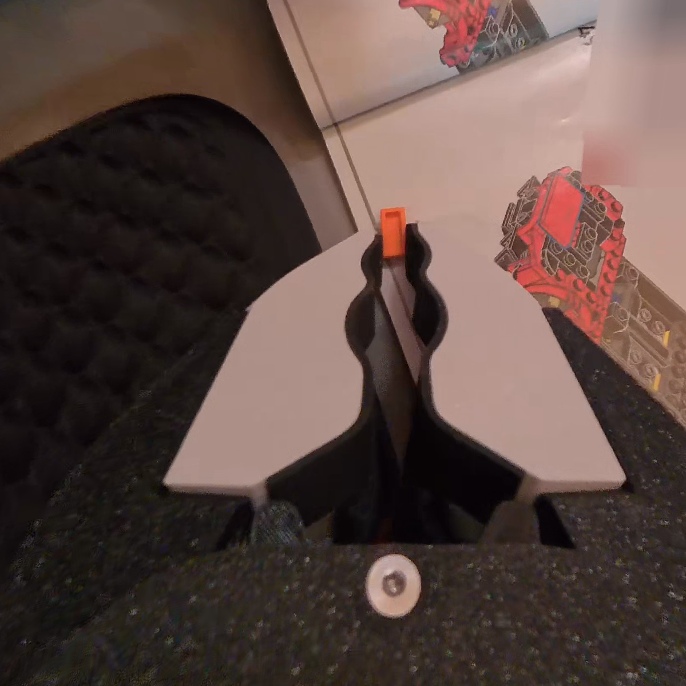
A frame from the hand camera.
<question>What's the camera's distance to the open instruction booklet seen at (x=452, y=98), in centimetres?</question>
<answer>14.4 centimetres</answer>
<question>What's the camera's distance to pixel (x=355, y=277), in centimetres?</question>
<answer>10.3 centimetres</answer>
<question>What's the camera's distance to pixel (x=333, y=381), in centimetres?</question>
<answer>8.1 centimetres</answer>
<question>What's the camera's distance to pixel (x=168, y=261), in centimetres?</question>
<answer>14.6 centimetres</answer>
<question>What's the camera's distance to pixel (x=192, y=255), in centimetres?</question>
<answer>14.4 centimetres</answer>
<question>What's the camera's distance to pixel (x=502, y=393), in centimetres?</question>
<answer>7.6 centimetres</answer>
